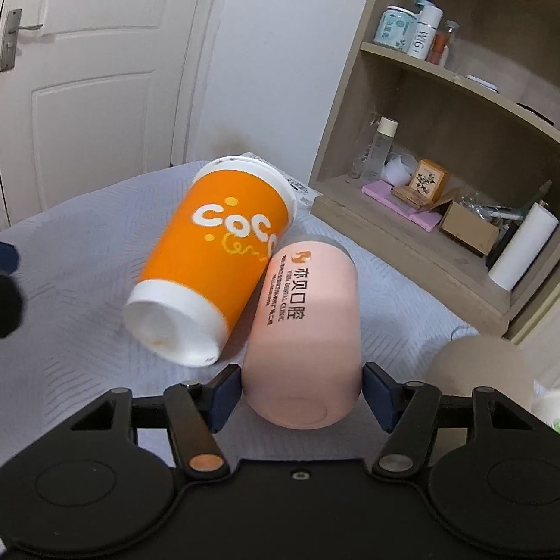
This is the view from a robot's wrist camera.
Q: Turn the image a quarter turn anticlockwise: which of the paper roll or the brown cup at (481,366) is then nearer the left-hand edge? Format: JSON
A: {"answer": "the paper roll"}
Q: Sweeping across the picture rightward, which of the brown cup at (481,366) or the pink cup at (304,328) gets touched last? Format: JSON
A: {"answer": "the brown cup"}
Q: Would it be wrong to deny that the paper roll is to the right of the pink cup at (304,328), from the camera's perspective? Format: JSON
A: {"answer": "yes"}
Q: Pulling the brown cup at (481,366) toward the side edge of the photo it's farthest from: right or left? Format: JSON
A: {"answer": "left"}
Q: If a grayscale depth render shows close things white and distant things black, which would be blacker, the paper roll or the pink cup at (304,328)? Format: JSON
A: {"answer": "the paper roll"}
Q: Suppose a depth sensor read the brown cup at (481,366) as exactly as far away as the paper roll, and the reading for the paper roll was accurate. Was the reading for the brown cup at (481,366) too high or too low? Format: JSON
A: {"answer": "too high"}
